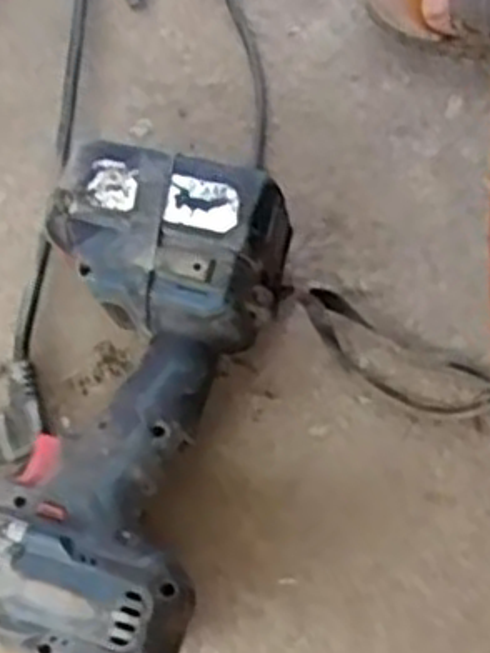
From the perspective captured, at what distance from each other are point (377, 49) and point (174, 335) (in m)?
0.217

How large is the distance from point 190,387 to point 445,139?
0.683ft

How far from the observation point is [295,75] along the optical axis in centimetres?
60.4

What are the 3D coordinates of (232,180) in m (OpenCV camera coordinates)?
(-0.006, -0.068, 0.501)

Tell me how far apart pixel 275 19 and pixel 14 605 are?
351 millimetres

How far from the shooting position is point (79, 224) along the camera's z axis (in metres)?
0.507

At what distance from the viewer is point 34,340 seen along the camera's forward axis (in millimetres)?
551

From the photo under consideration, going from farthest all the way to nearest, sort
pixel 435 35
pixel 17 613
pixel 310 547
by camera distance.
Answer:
pixel 435 35 > pixel 310 547 > pixel 17 613

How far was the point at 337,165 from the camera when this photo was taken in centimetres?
58.7

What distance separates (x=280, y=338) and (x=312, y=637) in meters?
0.148

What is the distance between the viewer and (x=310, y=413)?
1.789ft

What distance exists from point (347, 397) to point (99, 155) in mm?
173

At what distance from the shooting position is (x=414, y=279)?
0.568 metres

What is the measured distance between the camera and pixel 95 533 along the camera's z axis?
479 mm

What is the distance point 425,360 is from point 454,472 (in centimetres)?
5.7

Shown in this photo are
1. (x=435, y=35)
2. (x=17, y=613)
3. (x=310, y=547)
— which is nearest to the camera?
(x=17, y=613)

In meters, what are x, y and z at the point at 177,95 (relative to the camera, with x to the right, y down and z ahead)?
(-0.038, -0.130, 0.599)

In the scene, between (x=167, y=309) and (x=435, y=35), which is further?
(x=435, y=35)

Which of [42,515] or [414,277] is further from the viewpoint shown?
[414,277]

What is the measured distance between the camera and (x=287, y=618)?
51.4 centimetres

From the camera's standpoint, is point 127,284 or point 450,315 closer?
point 127,284

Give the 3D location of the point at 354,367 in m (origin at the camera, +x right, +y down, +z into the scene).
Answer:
(0.055, 0.020, 0.546)

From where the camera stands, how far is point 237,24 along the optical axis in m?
0.606
